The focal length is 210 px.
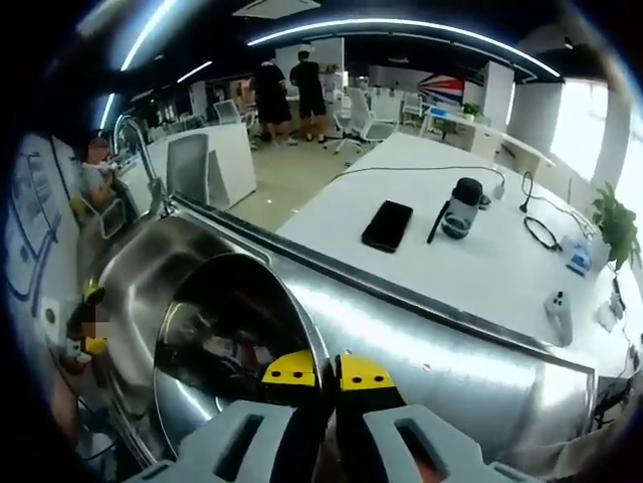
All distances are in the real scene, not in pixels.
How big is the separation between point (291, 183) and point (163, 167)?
1.336 m

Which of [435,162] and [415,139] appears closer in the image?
[435,162]

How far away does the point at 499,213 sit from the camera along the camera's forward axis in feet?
1.673

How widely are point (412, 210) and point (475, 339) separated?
34.4 cm

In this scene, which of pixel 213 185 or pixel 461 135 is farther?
pixel 461 135

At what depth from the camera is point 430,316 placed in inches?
9.82

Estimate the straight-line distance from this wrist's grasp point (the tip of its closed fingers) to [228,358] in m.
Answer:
0.118

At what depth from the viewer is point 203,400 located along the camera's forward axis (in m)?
0.130

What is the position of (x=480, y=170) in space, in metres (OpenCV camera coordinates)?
(0.681, -0.355, 0.750)

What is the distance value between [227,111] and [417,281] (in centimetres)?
339.4

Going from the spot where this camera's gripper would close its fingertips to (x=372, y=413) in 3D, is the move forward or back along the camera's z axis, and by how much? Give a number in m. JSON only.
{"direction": "back", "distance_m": 0.074}

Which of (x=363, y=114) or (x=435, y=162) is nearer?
(x=435, y=162)

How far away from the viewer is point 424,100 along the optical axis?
3596 millimetres

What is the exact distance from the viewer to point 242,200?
1.969 m

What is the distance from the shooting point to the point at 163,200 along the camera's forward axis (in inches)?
16.23

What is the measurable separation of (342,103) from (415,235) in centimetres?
323.8

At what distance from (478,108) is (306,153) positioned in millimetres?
3159

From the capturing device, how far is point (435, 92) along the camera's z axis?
336.5 centimetres

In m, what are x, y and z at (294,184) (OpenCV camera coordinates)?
(-0.390, -0.674, 2.163)

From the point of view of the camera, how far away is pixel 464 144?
2.821 meters

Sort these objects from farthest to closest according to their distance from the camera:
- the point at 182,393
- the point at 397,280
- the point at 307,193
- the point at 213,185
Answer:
the point at 307,193, the point at 213,185, the point at 397,280, the point at 182,393

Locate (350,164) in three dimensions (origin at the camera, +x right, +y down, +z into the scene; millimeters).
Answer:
(228, -1040, 2493)

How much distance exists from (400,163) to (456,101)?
4.673 metres

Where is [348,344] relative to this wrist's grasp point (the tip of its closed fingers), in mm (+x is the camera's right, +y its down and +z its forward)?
(8, 58, 104)

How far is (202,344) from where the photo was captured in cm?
16.1

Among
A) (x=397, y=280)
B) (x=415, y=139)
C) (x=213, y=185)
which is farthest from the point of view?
(x=213, y=185)

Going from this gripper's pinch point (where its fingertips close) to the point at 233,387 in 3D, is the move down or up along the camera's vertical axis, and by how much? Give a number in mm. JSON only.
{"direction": "down", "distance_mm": 68}
